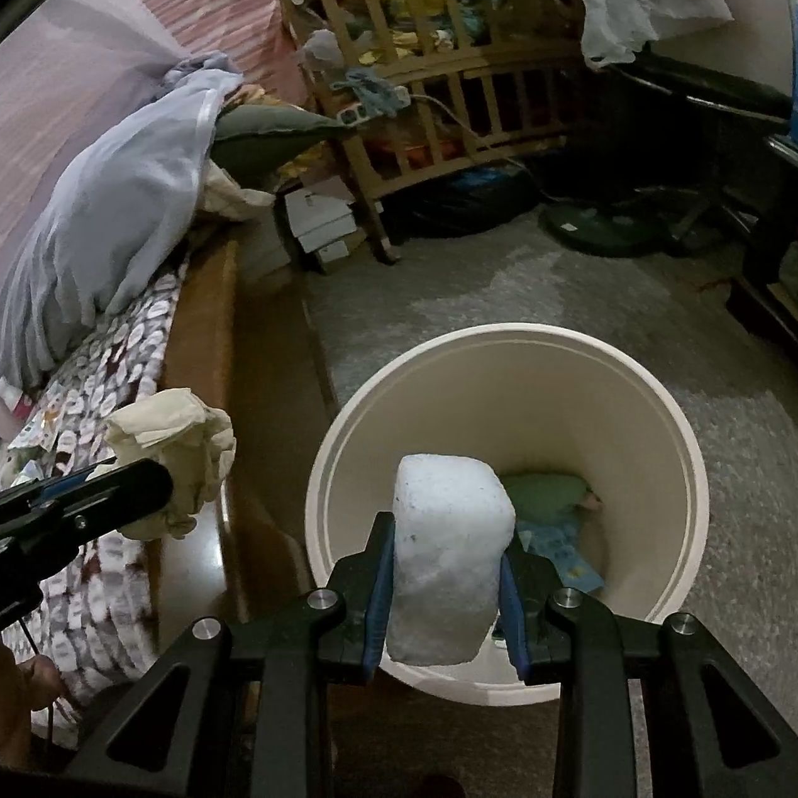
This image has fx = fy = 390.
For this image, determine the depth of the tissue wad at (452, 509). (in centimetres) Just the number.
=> 9.8
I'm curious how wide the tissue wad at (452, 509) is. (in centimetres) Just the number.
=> 2.8
